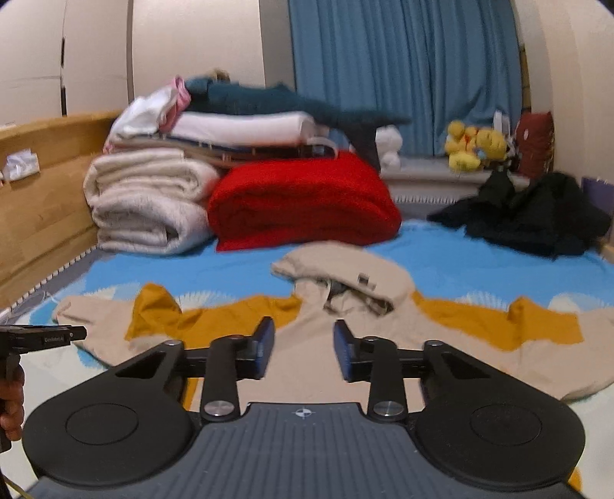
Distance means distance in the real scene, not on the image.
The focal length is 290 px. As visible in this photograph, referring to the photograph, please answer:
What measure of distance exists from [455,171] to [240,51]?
1162 millimetres

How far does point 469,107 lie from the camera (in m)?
1.568

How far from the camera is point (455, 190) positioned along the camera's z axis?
1.159m

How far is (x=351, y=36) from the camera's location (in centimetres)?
147.9

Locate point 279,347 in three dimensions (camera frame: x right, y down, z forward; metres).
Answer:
(-0.042, 0.146, 0.456)

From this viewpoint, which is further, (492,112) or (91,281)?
(492,112)

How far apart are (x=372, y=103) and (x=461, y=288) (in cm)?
153.1

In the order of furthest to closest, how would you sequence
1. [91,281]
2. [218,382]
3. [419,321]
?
[91,281]
[419,321]
[218,382]

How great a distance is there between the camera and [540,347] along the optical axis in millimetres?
343

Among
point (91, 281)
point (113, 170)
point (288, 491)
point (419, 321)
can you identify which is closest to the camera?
point (288, 491)

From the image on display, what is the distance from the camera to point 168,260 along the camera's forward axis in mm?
865

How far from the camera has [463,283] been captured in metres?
0.602

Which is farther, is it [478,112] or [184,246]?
[478,112]

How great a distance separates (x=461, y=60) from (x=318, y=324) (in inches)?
79.34

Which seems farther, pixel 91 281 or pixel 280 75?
pixel 280 75

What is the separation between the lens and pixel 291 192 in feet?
2.514

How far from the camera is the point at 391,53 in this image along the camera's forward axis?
1493 millimetres

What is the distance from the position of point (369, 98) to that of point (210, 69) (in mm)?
1038

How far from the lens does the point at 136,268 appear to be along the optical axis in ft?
2.702

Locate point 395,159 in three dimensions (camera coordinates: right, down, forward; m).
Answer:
(0.413, -0.460, 1.231)

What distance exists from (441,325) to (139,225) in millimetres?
971

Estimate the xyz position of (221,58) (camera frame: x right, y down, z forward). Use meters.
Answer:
(-0.401, -0.958, 1.089)

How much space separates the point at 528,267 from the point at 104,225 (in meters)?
1.463
